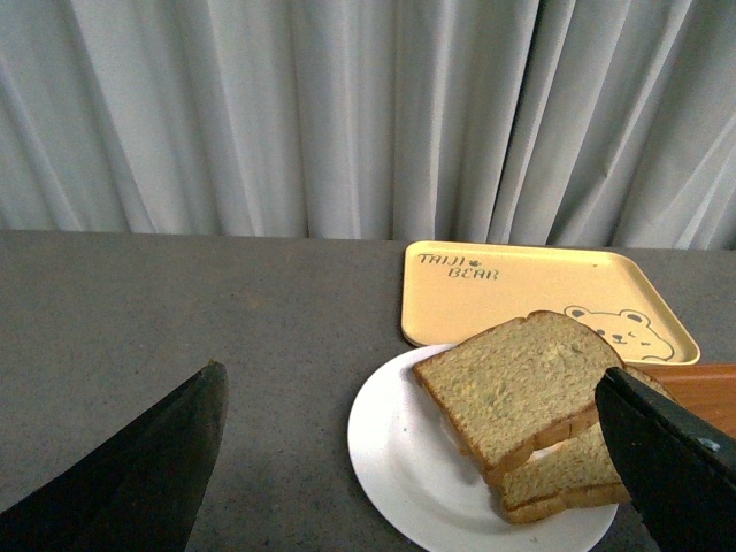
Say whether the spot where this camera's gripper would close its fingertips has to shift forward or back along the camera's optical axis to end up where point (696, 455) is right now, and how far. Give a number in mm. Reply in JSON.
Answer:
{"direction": "back", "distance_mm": 29}

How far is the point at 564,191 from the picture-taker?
0.633 m

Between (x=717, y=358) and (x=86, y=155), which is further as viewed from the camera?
(x=86, y=155)

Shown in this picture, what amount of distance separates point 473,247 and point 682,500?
604 mm

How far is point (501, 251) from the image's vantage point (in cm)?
65.5

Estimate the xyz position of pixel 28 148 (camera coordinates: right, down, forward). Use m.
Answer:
(-0.462, -0.182, 0.618)

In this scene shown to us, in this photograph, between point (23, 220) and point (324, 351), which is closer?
point (324, 351)

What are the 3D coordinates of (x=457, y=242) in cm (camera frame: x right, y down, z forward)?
(13.9, -6.3, 71.2)

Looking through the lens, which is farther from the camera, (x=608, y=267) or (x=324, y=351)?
(x=608, y=267)

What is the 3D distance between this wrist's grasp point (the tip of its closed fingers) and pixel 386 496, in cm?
24.7

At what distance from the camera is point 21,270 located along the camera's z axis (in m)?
0.626

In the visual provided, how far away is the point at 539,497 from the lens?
1.030 ft

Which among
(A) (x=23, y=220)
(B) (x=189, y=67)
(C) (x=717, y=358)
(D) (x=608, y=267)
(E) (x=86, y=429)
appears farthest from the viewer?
(A) (x=23, y=220)

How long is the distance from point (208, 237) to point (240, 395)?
1.188 feet

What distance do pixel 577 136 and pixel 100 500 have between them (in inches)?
25.19

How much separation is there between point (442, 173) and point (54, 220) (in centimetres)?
59.0

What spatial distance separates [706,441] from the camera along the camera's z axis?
74 millimetres

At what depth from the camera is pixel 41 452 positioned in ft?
1.223

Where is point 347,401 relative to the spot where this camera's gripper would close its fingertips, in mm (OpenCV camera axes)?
(-27, 87, 317)

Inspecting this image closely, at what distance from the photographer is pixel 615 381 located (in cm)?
9.3

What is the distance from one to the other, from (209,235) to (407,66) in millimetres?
388

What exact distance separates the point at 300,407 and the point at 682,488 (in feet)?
1.192

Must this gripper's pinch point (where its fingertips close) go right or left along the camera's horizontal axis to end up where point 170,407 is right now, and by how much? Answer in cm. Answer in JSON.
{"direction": "left", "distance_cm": 4.4}

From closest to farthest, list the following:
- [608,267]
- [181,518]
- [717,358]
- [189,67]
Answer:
[181,518]
[717,358]
[189,67]
[608,267]

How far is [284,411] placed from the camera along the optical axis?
409 millimetres

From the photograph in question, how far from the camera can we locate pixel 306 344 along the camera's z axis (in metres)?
0.489

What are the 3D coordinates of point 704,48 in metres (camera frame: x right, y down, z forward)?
(0.388, -0.269, 0.525)
